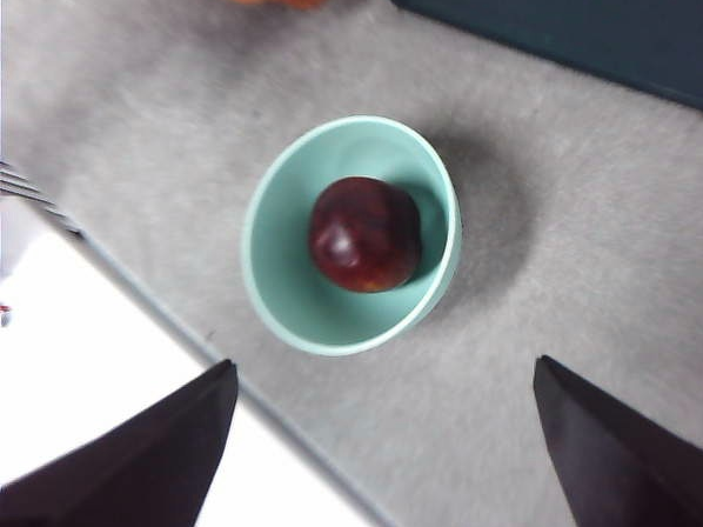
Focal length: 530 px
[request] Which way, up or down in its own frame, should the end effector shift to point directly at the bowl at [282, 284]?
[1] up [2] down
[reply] 2
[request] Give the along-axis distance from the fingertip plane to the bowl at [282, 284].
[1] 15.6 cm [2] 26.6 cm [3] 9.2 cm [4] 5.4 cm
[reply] 1
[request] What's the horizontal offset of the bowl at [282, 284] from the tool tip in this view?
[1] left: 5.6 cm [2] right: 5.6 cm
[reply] 1
